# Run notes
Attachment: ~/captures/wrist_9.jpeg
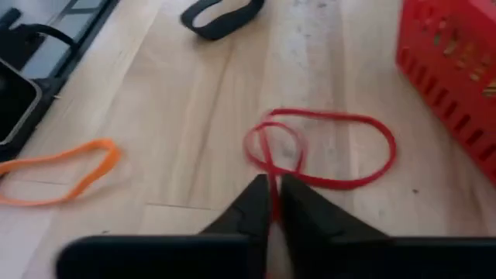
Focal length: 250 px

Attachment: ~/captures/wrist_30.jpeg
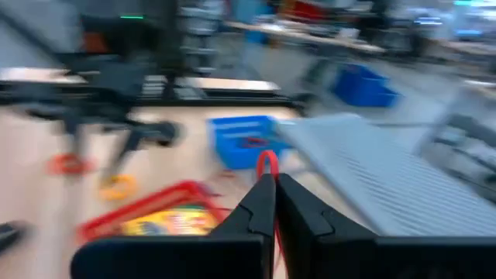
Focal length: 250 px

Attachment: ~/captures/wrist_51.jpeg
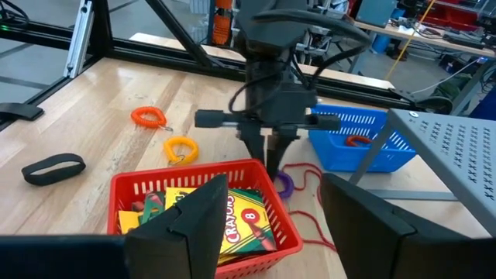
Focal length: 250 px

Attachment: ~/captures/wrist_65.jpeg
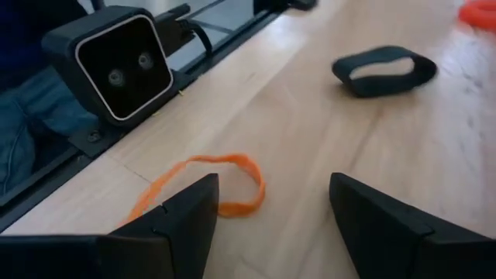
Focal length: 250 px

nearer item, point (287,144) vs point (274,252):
point (274,252)
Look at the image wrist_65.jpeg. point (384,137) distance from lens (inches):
5.2
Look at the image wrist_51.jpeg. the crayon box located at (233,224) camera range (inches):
8.9
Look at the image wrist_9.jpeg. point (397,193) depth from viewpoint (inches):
4.0
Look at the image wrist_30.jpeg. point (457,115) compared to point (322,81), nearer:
point (457,115)
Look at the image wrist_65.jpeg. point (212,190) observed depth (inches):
3.6
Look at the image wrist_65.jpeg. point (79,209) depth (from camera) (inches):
4.4
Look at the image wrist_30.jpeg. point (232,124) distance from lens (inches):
21.6
